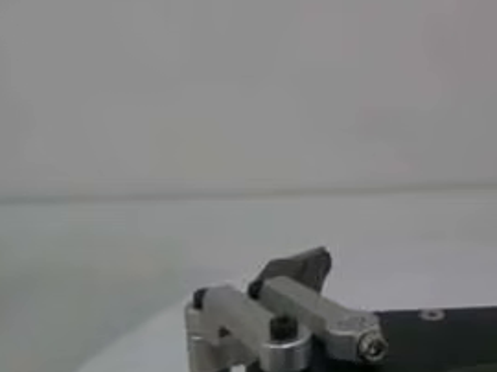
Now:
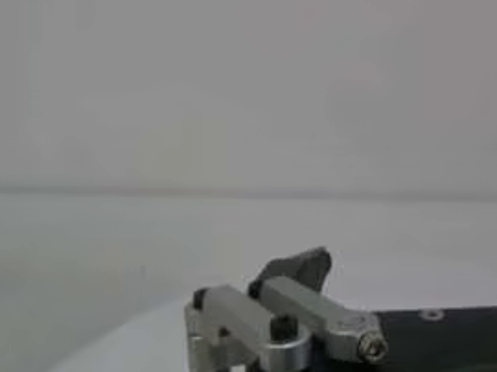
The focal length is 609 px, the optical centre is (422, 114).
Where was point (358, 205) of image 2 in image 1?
[369, 197]
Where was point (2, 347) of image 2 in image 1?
[38, 346]
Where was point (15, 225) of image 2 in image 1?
[36, 232]
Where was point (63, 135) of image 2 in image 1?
[77, 143]
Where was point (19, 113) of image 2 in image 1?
[32, 123]
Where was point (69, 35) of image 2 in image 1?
[78, 44]
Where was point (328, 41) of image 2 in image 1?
[333, 38]
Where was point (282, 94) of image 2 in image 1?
[290, 92]
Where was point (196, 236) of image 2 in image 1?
[214, 234]
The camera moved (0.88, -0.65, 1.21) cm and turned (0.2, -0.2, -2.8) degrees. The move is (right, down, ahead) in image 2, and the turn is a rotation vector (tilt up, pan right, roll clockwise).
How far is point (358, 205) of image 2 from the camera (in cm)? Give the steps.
In image 1: (369, 197)
Lens distortion: small
With the camera's turn undone = (369, 197) rotated by (-0.2, 0.2, 2.8) degrees = (367, 197)
Parallax in x = 367 - 358 = 9 px, too small to triangulate
Depth by eye ~ 57.4 cm
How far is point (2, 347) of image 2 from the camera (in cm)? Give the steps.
In image 1: (38, 346)
Lens distortion: too large to triangulate
Depth by eye ~ 35.7 cm
